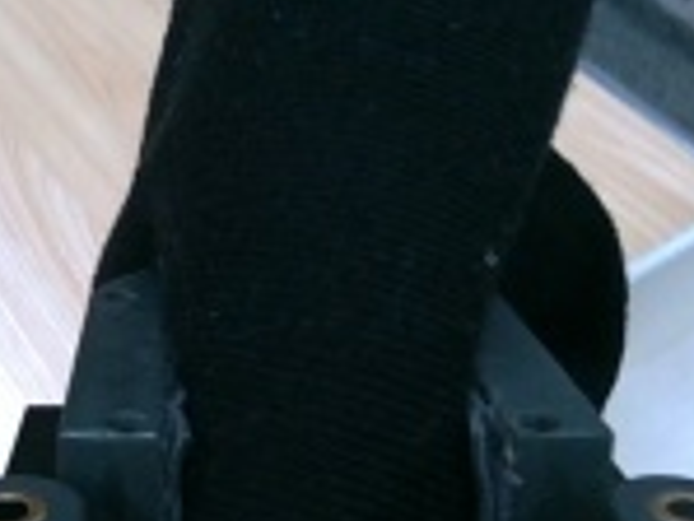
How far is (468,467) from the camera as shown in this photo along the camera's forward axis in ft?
0.269

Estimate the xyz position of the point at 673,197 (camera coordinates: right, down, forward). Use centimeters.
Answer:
(13.4, -2.6, 45.0)

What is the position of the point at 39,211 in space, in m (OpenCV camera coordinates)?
(-0.121, -0.019, 0.387)

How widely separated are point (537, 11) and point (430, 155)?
15 mm

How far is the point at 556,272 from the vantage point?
0.135 meters

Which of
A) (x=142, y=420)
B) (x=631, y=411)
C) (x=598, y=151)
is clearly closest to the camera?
(x=142, y=420)

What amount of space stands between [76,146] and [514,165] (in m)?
0.351

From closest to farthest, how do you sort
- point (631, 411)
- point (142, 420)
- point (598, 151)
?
point (142, 420), point (631, 411), point (598, 151)

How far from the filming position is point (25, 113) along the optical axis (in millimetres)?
418

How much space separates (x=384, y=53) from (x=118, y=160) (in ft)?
1.123

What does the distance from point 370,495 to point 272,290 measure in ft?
0.058

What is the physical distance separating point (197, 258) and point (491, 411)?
0.027 m

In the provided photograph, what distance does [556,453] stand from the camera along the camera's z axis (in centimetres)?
7.8

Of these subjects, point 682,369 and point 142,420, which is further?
point 682,369

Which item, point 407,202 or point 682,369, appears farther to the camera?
point 682,369

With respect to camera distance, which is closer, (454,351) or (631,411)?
(454,351)

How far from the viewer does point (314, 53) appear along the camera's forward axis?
83 mm

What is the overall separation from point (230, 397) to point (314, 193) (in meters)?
0.018

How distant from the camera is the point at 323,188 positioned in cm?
8.2

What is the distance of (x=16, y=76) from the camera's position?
0.432 m

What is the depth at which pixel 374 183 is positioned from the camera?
8.2cm

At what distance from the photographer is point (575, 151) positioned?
0.458 m

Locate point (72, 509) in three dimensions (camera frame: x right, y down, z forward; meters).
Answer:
(-0.019, 0.017, 0.068)
